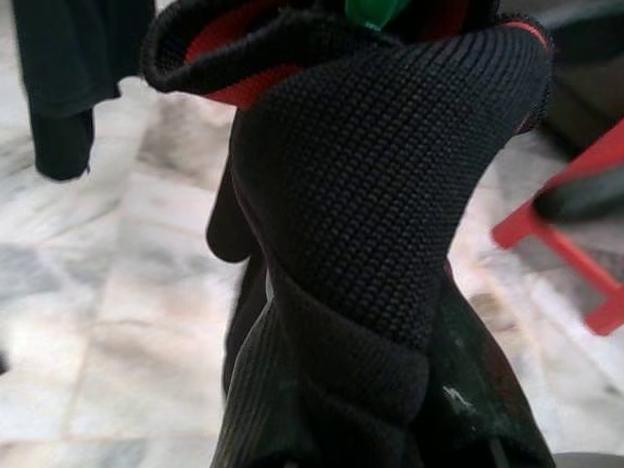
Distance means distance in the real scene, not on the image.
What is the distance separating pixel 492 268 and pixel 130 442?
79.1 cm

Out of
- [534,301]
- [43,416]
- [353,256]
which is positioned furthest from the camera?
[534,301]

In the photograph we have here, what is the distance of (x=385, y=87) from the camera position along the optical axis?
2.00 inches

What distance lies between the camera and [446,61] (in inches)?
2.01

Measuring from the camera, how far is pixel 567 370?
0.896 metres

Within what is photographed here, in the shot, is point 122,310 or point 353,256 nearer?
point 353,256

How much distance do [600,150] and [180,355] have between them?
0.895m

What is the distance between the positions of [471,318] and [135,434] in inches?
32.15

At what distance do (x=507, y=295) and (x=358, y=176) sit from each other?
3.279 feet

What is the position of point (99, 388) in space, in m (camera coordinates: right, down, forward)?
(-0.370, 0.268, 0.777)

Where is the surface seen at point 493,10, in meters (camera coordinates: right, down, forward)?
(0.026, -0.032, 0.060)

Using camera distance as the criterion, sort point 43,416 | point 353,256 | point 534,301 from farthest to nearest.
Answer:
1. point 534,301
2. point 43,416
3. point 353,256

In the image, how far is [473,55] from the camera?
0.052m

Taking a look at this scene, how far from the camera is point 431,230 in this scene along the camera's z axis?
54 millimetres

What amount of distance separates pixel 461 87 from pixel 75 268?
0.962 m

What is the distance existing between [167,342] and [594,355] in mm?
878

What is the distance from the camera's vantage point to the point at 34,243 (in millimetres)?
894

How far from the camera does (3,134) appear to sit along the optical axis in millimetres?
1023

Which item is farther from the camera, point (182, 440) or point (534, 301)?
point (534, 301)

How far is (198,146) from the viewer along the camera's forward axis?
1064 mm

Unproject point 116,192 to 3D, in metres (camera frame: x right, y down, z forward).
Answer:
(-0.429, -0.091, 0.972)

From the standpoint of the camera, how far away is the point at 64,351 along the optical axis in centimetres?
80.2

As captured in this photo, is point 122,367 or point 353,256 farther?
point 122,367
